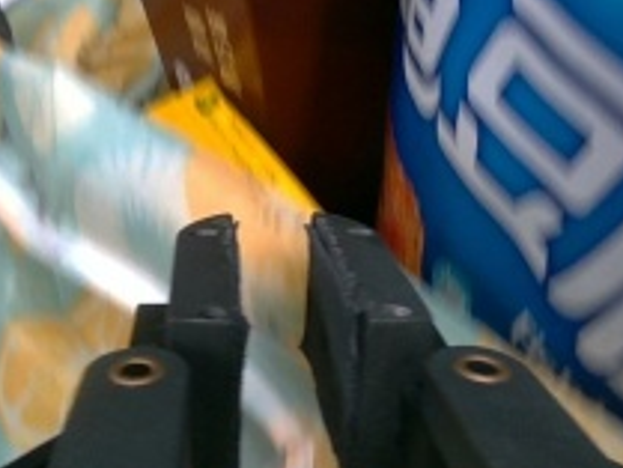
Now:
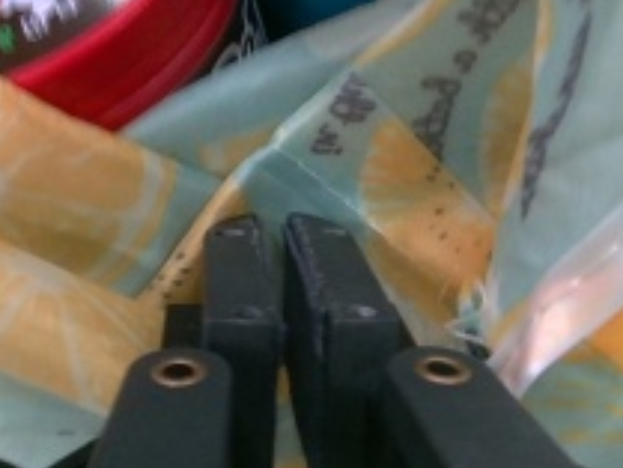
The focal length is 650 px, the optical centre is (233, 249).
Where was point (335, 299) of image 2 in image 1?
on the gripper
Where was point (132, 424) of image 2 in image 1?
on the gripper
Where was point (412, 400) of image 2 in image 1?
on the gripper
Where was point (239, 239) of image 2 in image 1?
on the gripper
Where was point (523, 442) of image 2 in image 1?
on the gripper
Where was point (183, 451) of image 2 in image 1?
on the gripper
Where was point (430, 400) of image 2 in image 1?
on the gripper
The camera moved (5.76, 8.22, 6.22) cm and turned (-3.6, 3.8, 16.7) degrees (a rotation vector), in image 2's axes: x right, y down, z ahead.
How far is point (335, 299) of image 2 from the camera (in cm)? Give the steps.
In image 1: it moves with the camera, so can't triangulate
Depth ≈ 7.6 cm
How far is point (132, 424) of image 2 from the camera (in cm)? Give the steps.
In image 1: it moves with the camera, so can't triangulate
Depth ≈ 6.2 cm
